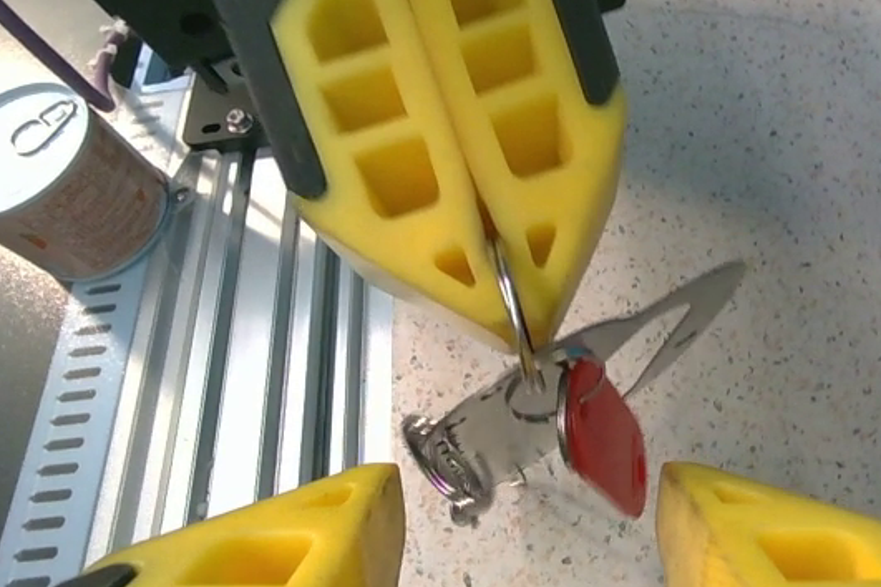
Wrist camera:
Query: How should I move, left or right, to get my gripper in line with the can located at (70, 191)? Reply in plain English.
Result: The can located at (70, 191) is positioned to the gripper's left.
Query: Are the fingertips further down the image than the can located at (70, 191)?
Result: Yes.
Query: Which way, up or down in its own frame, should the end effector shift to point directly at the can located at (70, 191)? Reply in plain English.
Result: In gripper coordinates, the vertical direction toward the can located at (70, 191) is down.
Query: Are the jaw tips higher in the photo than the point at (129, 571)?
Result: Yes.
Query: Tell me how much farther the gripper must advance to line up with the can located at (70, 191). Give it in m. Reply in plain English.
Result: The fingertips would draw even with the can located at (70, 191) after a forward move of 0.193 meters.
